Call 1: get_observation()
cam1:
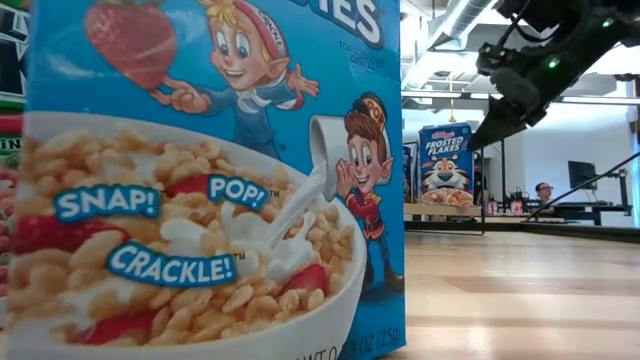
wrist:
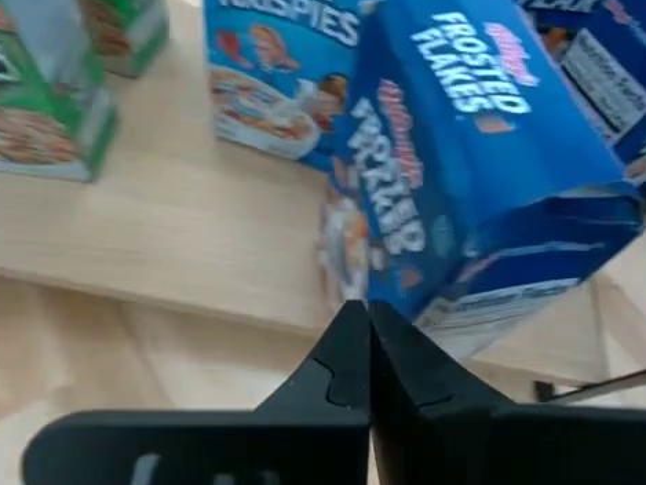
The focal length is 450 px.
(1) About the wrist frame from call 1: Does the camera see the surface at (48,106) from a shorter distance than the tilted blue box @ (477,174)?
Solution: no
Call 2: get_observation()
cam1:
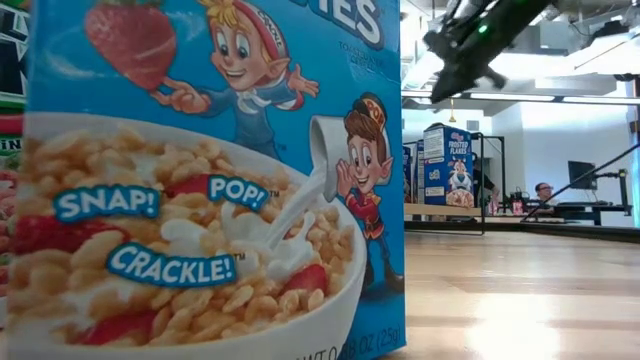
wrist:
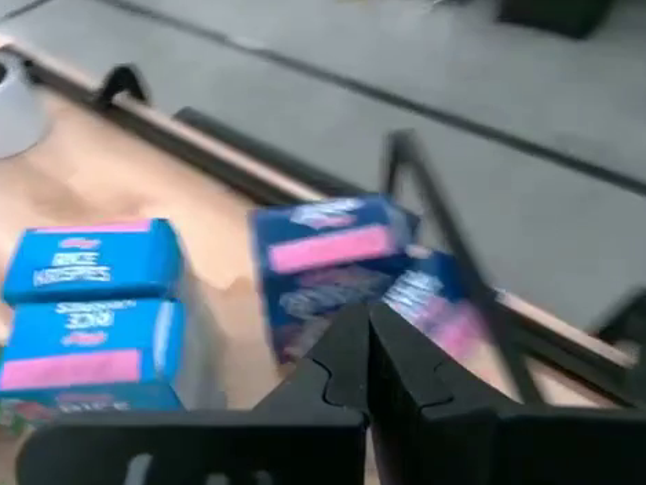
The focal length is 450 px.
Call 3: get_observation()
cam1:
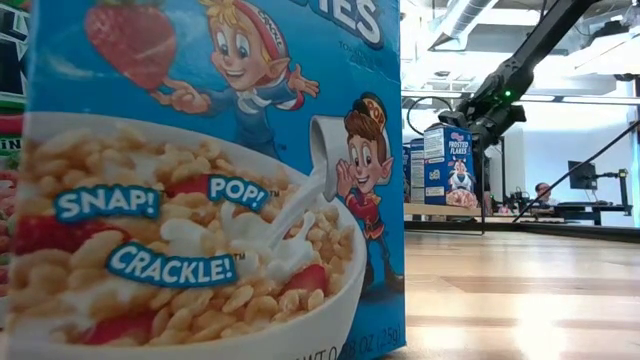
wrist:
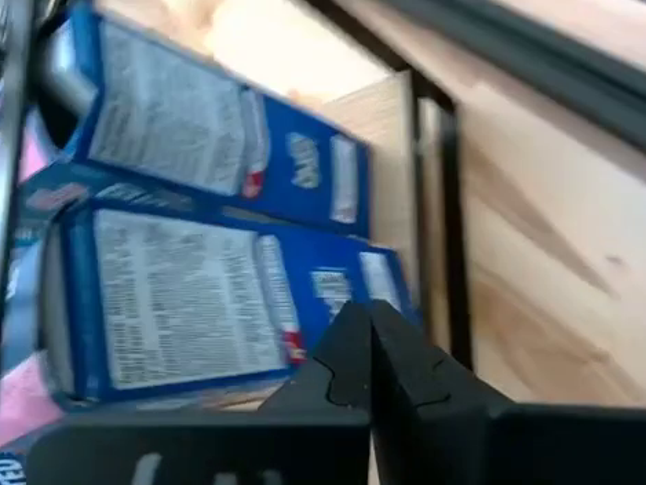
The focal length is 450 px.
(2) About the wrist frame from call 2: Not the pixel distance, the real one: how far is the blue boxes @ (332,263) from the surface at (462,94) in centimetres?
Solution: 199.8cm
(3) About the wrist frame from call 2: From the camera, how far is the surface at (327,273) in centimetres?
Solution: 17.9cm
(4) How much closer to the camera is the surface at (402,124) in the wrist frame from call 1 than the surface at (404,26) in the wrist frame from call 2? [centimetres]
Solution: 221.4cm
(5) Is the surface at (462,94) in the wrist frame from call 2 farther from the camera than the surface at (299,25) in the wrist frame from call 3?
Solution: yes
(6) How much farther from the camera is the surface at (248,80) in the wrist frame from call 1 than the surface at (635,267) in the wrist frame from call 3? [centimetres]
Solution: 2.8cm
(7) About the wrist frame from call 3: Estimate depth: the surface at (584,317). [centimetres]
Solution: 17.2cm
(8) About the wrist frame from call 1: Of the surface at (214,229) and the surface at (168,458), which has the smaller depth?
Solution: the surface at (168,458)
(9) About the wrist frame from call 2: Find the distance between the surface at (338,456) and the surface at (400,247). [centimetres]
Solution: 15.2cm
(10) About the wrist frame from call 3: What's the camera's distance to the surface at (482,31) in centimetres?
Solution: 20.0cm
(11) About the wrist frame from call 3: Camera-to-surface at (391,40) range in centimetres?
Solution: 25.1cm
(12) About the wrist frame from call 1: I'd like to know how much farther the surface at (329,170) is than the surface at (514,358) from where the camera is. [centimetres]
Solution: 3.1cm
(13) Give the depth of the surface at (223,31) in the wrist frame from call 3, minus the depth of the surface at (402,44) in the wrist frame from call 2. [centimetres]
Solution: -185.1cm
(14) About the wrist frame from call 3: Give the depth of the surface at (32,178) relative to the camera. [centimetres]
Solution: 9.6cm
